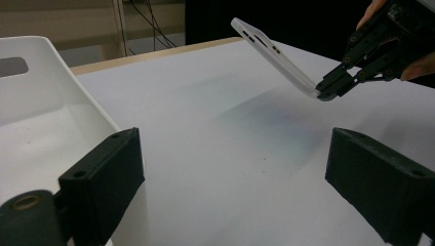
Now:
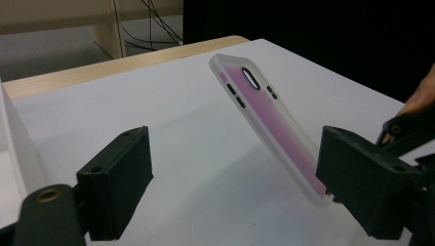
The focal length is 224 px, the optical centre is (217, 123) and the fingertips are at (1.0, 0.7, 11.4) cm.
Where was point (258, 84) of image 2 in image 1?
[265, 45]
